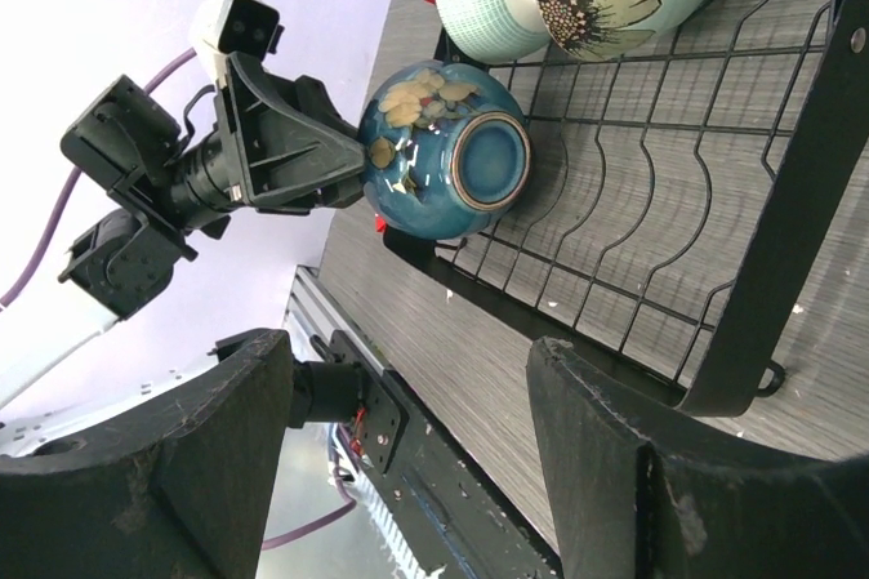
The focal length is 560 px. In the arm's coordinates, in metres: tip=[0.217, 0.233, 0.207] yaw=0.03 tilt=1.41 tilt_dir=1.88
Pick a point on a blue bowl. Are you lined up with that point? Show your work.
Blue bowl: pixel (444, 136)
Spot straight below the gripper: (719, 392)
Error right in the image ~ -0.102 m
Error up in the image ~ 0.162 m
Image right, in the arm's axes = (cos(yaw), sin(yaw)) = (cos(0.03), sin(0.03)) = (1.000, 0.030)
Image up, in the arm's axes = (-sin(yaw), cos(yaw)) = (-0.030, 1.000)
Move = error right * image right + error up * image up = -0.102 * (1.000, 0.030) + 0.162 * (-0.030, 1.000) = (-0.107, 0.159) m
Target = tip + move = (0.217, 0.233) + (-0.107, 0.159) = (0.110, 0.392) m
Distance to move = sqrt((-0.107)**2 + 0.159**2) = 0.192 m
Lined up (within 0.02 m)? 0.192 >= 0.02, so no
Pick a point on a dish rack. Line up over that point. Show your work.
Dish rack: pixel (645, 258)
Spot straight below the gripper: (719, 392)
Error right in the image ~ -0.055 m
Error up in the image ~ 0.090 m
Image right, in the arm's axes = (cos(yaw), sin(yaw)) = (cos(0.03), sin(0.03)) = (1.000, 0.030)
Image up, in the arm's axes = (-sin(yaw), cos(yaw)) = (-0.030, 1.000)
Move = error right * image right + error up * image up = -0.055 * (1.000, 0.030) + 0.090 * (-0.030, 1.000) = (-0.058, 0.088) m
Target = tip + move = (0.217, 0.233) + (-0.058, 0.088) = (0.159, 0.321) m
Distance to move = sqrt((-0.058)**2 + 0.088**2) = 0.105 m
Lined up before moving (within 0.02 m)? 0.105 >= 0.02, so no
